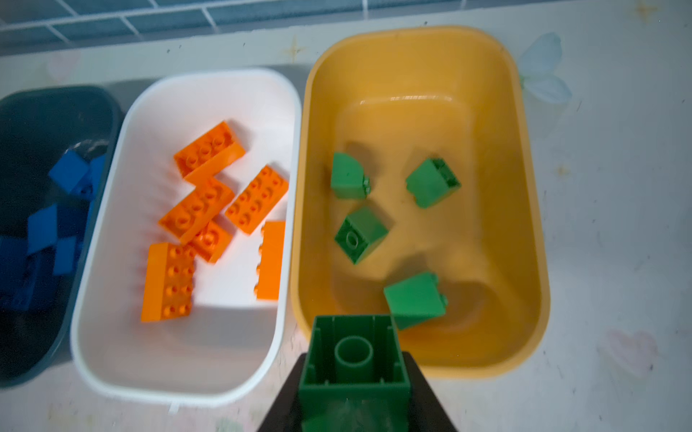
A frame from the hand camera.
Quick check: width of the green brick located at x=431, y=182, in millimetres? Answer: 38 millimetres
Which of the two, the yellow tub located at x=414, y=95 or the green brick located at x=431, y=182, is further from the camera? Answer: The yellow tub is farther.
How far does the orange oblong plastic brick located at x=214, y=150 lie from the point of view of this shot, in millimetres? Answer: 252 millimetres from the camera.
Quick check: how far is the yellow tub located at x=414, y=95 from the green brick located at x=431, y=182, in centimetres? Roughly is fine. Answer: About 10 centimetres apart.
